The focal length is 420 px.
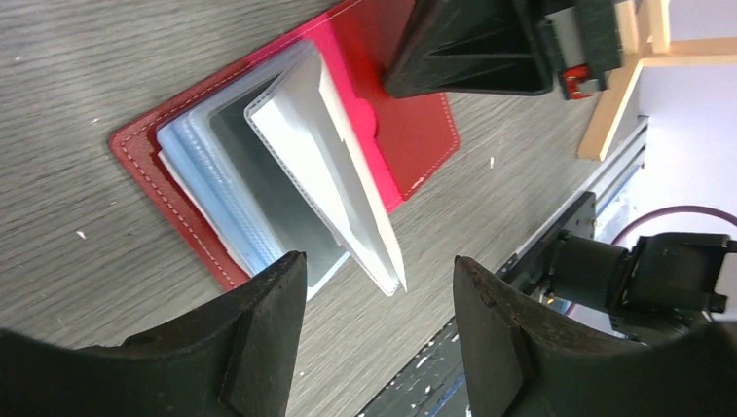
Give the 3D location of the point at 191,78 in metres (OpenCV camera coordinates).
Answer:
(-0.063, -0.046, 0.152)

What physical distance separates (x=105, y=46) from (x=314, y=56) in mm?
70

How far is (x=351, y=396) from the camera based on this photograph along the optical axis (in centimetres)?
24.8

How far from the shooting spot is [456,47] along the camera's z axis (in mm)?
172

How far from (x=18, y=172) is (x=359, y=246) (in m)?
0.107

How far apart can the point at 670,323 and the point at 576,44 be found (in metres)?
0.267

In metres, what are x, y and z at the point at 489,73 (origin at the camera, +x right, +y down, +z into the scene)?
(0.053, -0.060, 0.184)

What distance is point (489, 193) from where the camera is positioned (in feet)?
1.018

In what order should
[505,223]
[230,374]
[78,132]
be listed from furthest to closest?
[505,223], [78,132], [230,374]

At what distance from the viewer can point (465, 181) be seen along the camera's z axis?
287mm

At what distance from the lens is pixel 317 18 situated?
0.594ft

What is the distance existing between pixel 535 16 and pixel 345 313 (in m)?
0.168

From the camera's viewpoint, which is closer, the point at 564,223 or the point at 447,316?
the point at 447,316

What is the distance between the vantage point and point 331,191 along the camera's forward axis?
5.98 inches

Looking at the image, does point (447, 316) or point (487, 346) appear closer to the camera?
point (487, 346)

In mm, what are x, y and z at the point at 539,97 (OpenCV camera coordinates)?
(140, -90, 337)

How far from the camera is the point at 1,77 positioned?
0.119 m

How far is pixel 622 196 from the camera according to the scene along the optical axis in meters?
0.543

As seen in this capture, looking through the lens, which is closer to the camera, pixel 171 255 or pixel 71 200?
pixel 71 200

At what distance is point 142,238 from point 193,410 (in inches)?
4.14

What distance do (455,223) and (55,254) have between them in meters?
0.219

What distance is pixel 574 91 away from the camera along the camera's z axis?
15.5 centimetres

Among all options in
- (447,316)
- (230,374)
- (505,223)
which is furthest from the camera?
(505,223)
